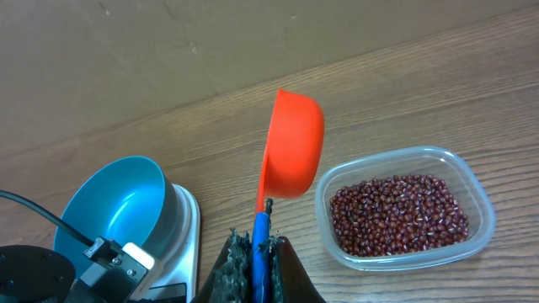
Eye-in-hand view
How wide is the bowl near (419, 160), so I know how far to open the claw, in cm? Edge to edge, the bowl near (419, 160) spans 16 cm.
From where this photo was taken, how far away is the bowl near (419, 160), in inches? The camera is separated from the bowl near (419, 160) by 12 in.
